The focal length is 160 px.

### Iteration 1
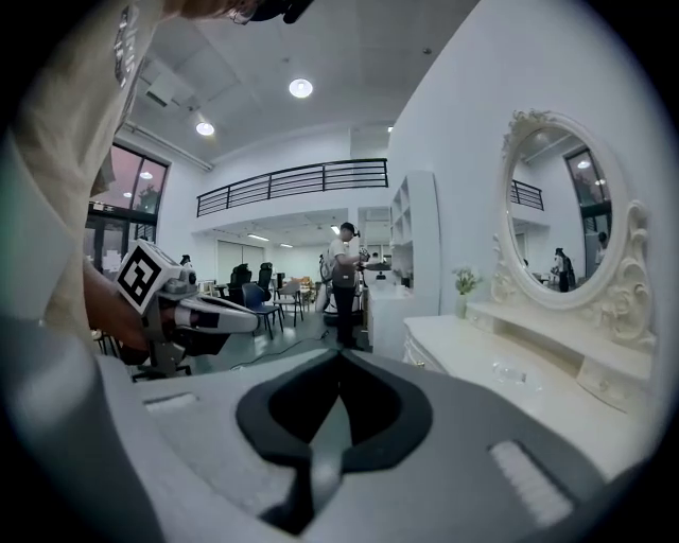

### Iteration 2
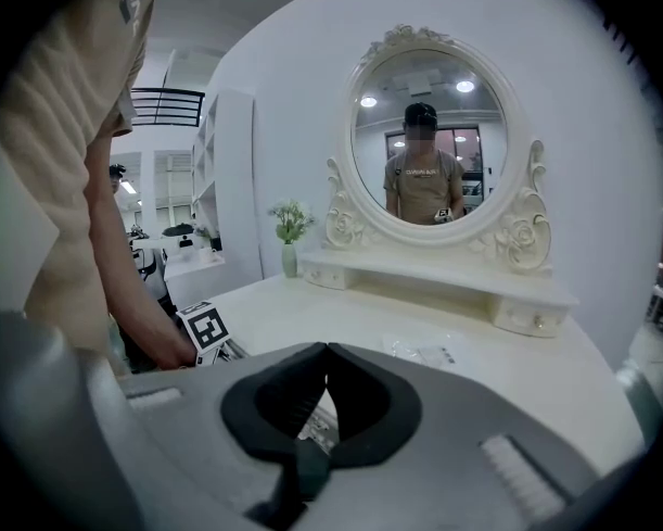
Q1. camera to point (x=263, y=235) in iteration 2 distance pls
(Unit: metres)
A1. 1.03 m.

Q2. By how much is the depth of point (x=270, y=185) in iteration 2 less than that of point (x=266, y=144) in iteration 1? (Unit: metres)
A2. 3.16 m.

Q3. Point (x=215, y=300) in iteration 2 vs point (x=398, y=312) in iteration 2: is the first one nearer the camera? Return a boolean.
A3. False

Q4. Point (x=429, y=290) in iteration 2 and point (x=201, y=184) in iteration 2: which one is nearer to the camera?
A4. Point (x=429, y=290) in iteration 2.

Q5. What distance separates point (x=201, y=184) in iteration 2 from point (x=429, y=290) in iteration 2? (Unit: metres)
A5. 1.84 m.

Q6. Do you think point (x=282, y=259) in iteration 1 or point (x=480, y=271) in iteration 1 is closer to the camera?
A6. Point (x=480, y=271) in iteration 1.

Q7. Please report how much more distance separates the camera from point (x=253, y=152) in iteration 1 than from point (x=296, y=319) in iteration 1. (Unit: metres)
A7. 0.76 m.

